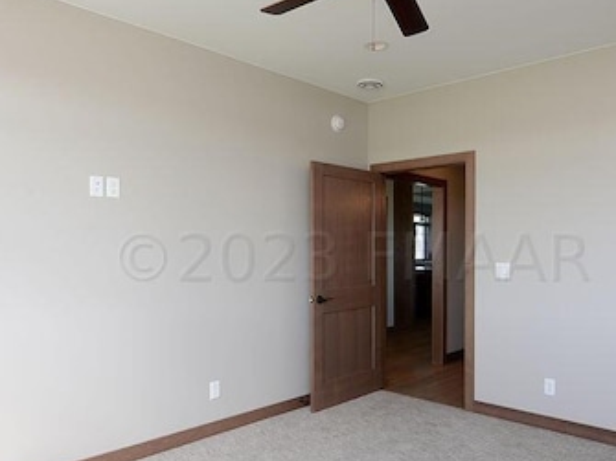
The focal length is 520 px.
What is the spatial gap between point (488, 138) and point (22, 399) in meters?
3.70

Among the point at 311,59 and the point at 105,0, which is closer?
the point at 105,0

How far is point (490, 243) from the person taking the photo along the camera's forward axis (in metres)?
4.14

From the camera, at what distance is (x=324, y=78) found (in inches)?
174

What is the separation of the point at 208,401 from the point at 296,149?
7.03 feet

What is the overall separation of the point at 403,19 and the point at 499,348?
9.05 ft

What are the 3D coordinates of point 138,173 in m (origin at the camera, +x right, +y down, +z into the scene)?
(-1.08, -0.36, 3.52)

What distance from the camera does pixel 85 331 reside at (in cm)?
327

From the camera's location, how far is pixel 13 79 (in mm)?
3051

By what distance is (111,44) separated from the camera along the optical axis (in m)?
3.43

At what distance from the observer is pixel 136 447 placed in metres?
3.44

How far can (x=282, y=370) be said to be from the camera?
4.29m

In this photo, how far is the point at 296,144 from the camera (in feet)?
14.7

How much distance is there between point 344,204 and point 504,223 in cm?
137

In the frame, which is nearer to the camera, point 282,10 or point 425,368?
point 282,10

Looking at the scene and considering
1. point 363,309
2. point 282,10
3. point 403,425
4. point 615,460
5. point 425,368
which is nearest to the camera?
point 282,10

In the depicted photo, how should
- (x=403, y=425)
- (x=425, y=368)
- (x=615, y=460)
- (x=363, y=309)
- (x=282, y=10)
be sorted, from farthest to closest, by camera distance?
(x=425, y=368) → (x=363, y=309) → (x=403, y=425) → (x=615, y=460) → (x=282, y=10)

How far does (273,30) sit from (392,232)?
18.0ft

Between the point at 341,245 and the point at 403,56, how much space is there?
5.35 ft

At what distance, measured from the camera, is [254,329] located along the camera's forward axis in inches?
162

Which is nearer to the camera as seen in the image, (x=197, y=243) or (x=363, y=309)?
(x=197, y=243)

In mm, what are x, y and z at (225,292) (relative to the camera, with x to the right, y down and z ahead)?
(-598, 475, 3929)

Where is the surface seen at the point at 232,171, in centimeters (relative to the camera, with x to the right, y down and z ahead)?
(-55, -43, 402)
